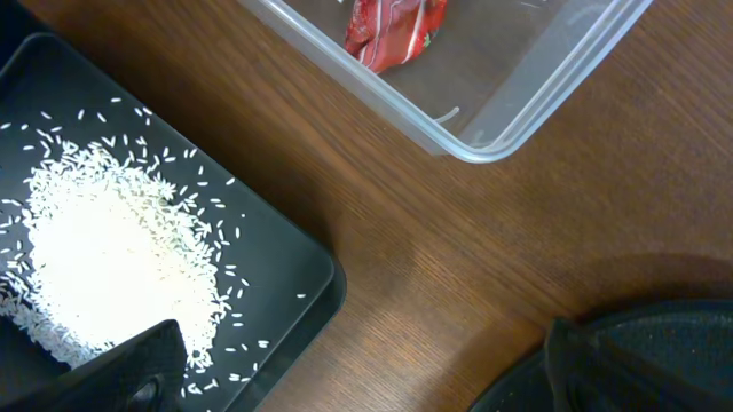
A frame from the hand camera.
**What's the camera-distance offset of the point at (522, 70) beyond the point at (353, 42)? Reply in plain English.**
Something like 1.5 in.

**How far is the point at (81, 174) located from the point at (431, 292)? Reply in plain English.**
I'd say 9.6 in.

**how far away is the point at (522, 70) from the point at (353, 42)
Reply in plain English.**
It's about 4.6 in.

